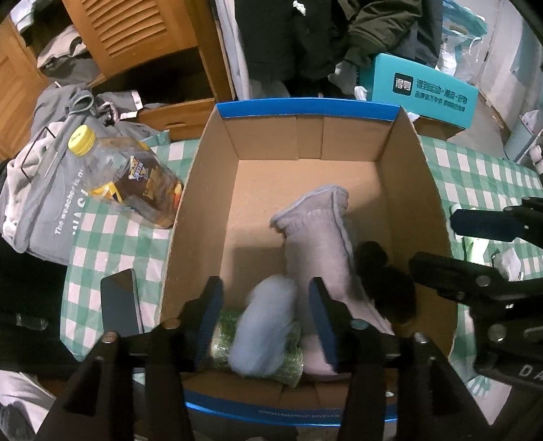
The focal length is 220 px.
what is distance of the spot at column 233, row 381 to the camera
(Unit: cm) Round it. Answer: Roughly 18 cm.
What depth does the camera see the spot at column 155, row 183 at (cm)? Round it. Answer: Roughly 23 cm.
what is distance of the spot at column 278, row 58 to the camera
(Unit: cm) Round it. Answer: Roughly 40 cm.
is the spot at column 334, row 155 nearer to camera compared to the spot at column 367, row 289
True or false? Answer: False.
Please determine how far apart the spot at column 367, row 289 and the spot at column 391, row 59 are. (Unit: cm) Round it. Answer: Roughly 47 cm.
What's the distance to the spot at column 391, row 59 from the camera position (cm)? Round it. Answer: Roughly 33 cm.
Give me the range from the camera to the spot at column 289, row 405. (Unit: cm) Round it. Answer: Roughly 13 cm.
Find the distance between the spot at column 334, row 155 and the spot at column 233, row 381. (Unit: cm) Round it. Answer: Roughly 31 cm.
